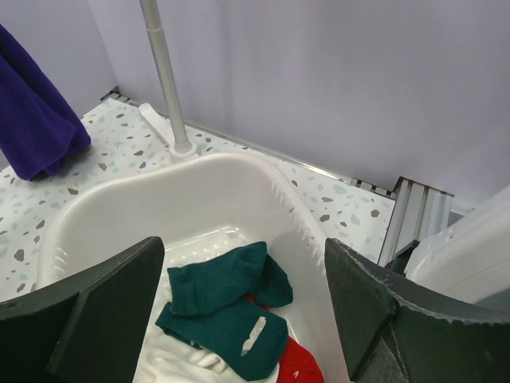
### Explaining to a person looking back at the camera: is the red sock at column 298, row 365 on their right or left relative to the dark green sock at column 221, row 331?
left

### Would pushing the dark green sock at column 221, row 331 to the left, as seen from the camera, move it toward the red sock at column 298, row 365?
no

